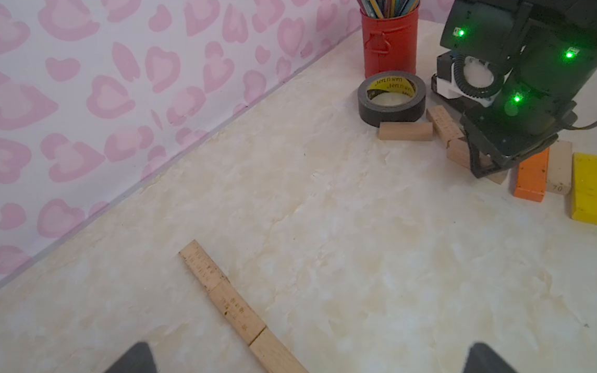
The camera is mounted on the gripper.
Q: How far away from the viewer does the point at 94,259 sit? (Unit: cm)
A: 48.3
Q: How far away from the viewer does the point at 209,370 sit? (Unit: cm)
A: 36.0
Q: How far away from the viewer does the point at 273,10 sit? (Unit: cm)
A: 62.4
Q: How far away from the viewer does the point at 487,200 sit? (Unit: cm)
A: 41.5
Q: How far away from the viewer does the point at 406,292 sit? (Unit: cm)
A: 36.7
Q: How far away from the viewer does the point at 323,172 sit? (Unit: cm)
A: 49.7
